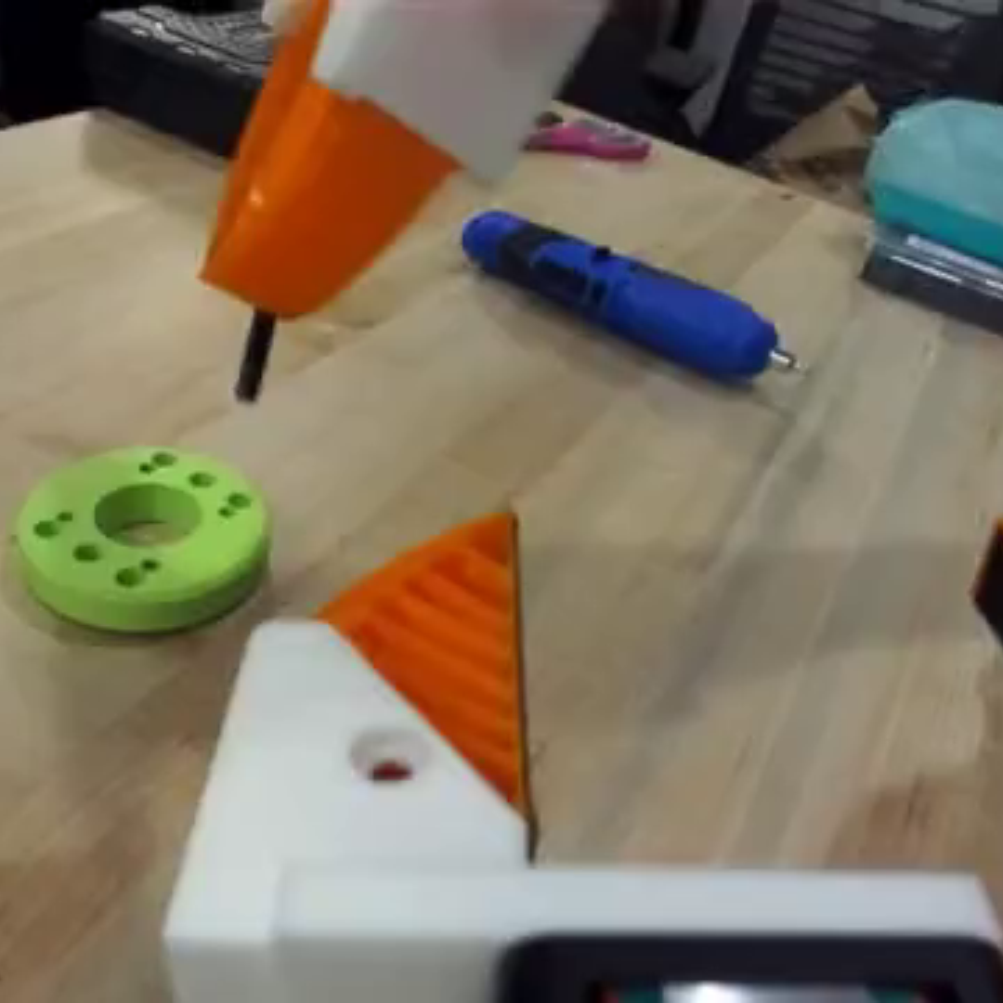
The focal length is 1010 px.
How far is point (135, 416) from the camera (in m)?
0.46
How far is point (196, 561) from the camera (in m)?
0.37
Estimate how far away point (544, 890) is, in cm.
12.3
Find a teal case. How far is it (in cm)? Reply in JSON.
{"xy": [996, 179], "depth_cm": 75.5}
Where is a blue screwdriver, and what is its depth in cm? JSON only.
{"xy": [686, 321], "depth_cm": 57.9}
